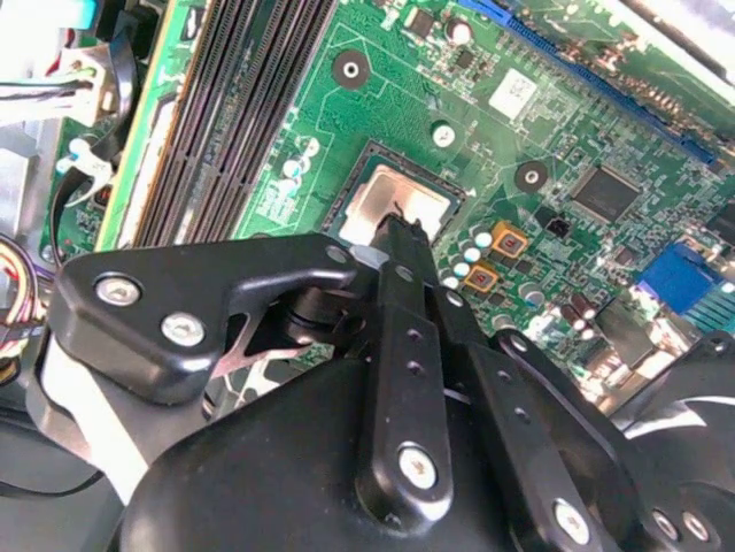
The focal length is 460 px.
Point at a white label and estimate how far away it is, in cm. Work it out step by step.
Position in the image: (517, 89)
Endpoints: (499, 85), (526, 103)
Size in the image = sqrt((526 - 499)**2 + (103 - 85)**2) = 32 px
Real size ~ 1.1 cm
Depth = focal length * real size / size in the image = 460 * 1.1 / 32 = 15.8 cm
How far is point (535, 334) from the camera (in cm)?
20.6
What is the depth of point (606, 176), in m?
0.166
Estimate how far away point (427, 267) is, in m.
0.140
